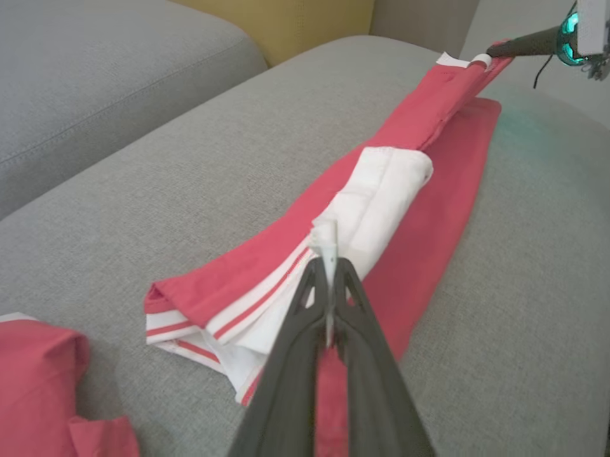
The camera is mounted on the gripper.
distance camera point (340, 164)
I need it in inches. About 11 in.
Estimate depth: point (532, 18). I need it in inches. I'd say 31 in.
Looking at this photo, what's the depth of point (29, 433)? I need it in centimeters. Roughly 14 cm.
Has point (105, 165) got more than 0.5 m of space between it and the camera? no
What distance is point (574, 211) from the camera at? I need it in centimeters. It's 30 cm away.
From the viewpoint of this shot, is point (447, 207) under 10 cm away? no
